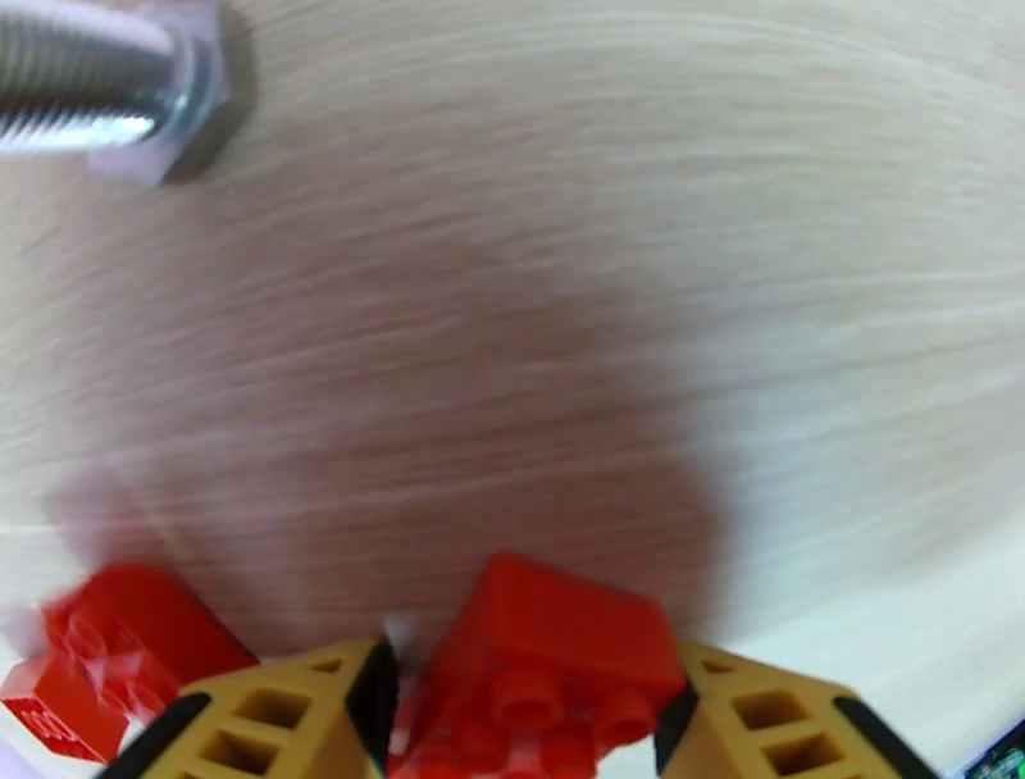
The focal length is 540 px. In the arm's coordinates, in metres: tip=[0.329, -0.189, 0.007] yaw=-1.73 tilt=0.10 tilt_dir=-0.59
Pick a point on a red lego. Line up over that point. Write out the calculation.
Red lego: pixel (551, 633)
Where the gripper would land: (530, 664)
Error right in the image: about 0.001 m
Error up in the image: about 0.024 m
Image right, in the arm's axes = (cos(yaw), sin(yaw)) = (cos(-1.73), sin(-1.73)) = (-0.159, -0.987)
Image up, in the arm's axes = (-sin(yaw), cos(yaw)) = (0.987, -0.159)
Move = error right * image right + error up * image up = 0.001 * (-0.159, -0.987) + 0.024 * (0.987, -0.159) = (0.024, -0.005) m
New position = tip + move = (0.329, -0.189) + (0.024, -0.005) = (0.353, -0.194) m
Distance to move = sqrt(0.024^2 + (-0.005)^2) = 0.025 m
Lined up to begin with (within 0.02 m)? 0.025 >= 0.02, so no
